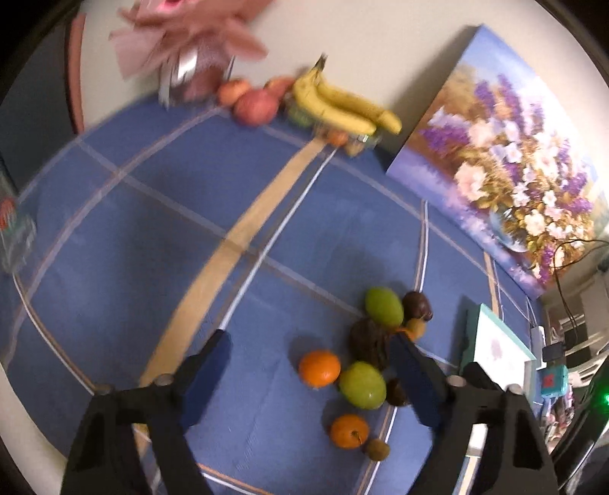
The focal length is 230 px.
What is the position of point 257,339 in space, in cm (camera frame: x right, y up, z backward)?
(-4.5, -6.5, -19.9)

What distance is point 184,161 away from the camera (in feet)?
0.86

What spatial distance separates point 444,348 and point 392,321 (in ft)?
0.39

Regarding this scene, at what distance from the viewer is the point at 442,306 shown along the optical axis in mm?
294

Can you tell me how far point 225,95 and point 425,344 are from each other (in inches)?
19.96

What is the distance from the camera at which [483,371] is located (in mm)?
125

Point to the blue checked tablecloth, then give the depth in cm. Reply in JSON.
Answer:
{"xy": [114, 236], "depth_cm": 18.7}

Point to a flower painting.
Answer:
[514, 164]

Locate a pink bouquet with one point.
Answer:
(190, 46)

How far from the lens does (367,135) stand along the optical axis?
0.35 metres

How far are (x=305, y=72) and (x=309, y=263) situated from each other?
1.342 feet

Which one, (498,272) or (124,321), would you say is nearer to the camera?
(124,321)

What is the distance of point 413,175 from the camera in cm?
38.4

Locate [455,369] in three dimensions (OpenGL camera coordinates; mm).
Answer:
(204, -141, -255)

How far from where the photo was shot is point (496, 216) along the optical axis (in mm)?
364

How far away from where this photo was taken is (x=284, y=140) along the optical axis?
1.133ft

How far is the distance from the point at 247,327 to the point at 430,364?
161 mm

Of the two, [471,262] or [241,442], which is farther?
[471,262]

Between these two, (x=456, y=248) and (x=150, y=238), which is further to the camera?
(x=456, y=248)

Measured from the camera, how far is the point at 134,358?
0.496 feet
